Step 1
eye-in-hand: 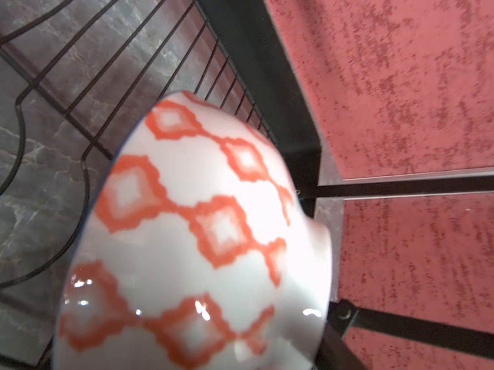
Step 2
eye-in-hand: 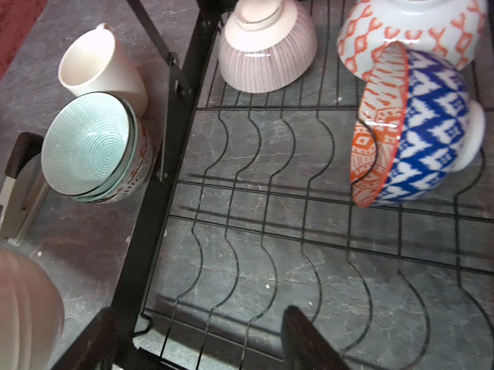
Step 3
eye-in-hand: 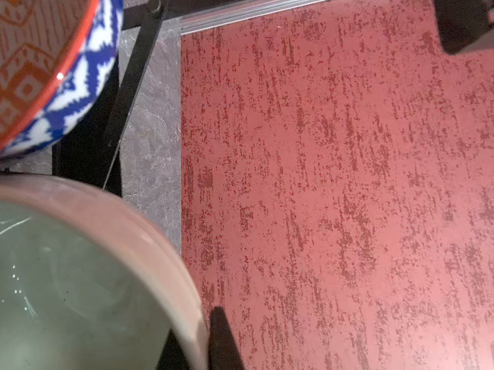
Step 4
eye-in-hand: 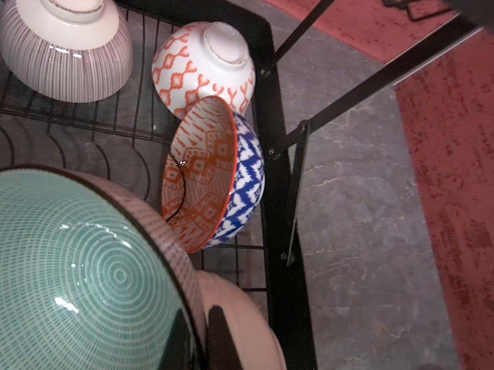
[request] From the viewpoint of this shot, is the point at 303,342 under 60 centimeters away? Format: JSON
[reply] {"value": true}
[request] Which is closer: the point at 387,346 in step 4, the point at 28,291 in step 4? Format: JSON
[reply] {"value": "point at 28,291 in step 4"}
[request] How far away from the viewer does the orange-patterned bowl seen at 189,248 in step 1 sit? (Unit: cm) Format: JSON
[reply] {"value_cm": 5.7}
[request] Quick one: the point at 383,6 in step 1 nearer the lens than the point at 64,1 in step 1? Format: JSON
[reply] {"value": false}
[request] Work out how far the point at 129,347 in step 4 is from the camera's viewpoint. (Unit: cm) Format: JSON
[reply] {"value_cm": 12.1}
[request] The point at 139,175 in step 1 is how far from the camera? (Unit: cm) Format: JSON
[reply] {"value_cm": 5.8}
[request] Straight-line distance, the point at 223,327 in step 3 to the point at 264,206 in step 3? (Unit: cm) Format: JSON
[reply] {"value_cm": 44.1}
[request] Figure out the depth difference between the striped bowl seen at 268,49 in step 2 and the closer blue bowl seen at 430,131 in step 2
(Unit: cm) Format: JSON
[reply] {"value_cm": 9.8}
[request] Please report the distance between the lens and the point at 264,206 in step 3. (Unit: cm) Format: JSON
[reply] {"value_cm": 52.0}
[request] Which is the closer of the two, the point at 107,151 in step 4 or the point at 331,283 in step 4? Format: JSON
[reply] {"value": "point at 107,151 in step 4"}
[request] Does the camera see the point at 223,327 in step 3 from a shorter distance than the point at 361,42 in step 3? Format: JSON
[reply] {"value": true}
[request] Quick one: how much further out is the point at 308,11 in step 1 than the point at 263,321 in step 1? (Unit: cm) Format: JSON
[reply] {"value_cm": 35.5}
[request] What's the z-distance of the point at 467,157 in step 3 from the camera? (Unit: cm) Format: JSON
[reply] {"value_cm": 50.6}
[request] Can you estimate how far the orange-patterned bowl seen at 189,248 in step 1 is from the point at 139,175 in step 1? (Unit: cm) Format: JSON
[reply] {"value_cm": 1.9}
